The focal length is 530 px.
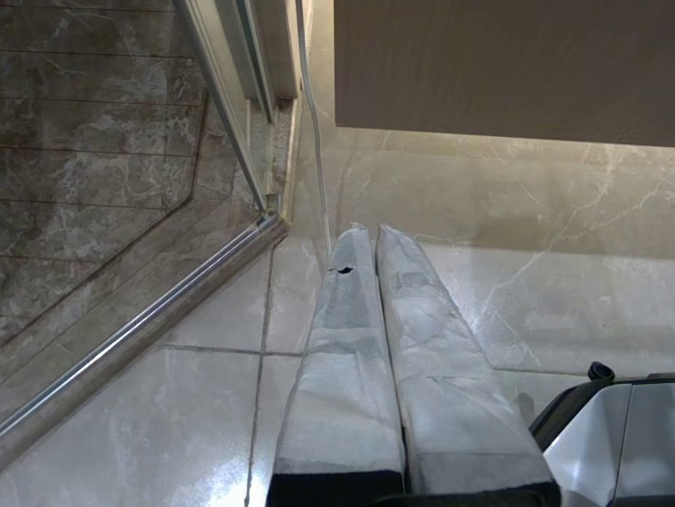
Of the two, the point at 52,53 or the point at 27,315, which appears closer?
the point at 27,315

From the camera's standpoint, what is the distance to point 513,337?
0.615 metres

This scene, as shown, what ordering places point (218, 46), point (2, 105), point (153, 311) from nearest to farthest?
point (218, 46) < point (153, 311) < point (2, 105)

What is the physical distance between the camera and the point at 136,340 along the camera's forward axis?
57.8cm

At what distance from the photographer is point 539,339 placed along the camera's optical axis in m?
0.615

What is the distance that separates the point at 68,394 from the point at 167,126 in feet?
1.117

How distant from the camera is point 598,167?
2.215ft

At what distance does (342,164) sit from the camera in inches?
26.48

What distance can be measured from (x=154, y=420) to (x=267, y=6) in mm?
446

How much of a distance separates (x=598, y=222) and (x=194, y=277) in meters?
0.491

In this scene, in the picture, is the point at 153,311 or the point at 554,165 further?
the point at 554,165

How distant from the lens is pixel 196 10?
0.297 metres

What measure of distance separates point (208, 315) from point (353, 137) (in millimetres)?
289

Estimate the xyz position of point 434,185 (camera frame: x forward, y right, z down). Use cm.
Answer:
(66.7, 11.9, -8.5)

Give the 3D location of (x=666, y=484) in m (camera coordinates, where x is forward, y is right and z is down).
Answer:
(0.405, 0.252, 0.178)

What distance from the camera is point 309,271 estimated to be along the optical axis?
635 millimetres

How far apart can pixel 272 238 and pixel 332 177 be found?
112 millimetres

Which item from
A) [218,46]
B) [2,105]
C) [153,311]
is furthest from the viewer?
[2,105]

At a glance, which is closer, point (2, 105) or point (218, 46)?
point (218, 46)

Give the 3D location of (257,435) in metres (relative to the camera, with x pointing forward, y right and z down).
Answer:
(0.577, -0.090, 0.202)

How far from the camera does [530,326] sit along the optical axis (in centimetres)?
61.9

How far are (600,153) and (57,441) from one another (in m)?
0.730

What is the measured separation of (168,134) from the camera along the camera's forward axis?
0.665 meters
